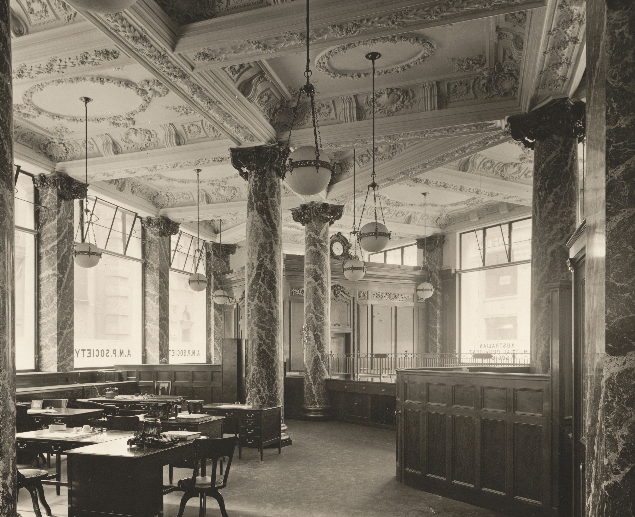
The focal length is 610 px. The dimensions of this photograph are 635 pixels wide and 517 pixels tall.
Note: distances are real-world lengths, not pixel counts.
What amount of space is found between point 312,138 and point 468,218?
9.28 meters

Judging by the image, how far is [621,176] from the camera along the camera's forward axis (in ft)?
9.22

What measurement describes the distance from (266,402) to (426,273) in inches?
400

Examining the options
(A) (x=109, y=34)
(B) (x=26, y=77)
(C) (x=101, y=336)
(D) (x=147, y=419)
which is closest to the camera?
(D) (x=147, y=419)

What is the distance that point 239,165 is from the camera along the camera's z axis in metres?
10.7

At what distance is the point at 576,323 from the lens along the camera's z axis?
3.93 meters

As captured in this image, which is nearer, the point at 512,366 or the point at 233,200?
the point at 512,366

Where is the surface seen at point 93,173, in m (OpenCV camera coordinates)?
(-4.59, -1.74, 12.27)

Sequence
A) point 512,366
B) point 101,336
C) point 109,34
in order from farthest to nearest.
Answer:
point 101,336
point 512,366
point 109,34

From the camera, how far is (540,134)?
881cm

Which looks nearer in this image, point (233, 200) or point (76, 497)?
point (76, 497)

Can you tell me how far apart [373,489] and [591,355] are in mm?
4708

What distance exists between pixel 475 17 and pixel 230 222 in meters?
13.4

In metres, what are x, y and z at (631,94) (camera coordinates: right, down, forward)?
(1.38, -0.72, 2.82)

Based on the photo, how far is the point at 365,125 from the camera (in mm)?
9976

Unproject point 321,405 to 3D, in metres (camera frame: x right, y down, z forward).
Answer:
(0.09, 3.33, 13.63)

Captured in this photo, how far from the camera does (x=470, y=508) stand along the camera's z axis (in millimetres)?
6338

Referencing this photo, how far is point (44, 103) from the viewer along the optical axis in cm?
988

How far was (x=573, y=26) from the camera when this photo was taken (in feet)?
22.7

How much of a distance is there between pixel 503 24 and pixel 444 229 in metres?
11.9

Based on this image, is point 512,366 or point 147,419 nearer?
point 147,419

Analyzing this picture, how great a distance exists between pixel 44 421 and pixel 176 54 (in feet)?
16.5

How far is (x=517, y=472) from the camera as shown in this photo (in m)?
6.11
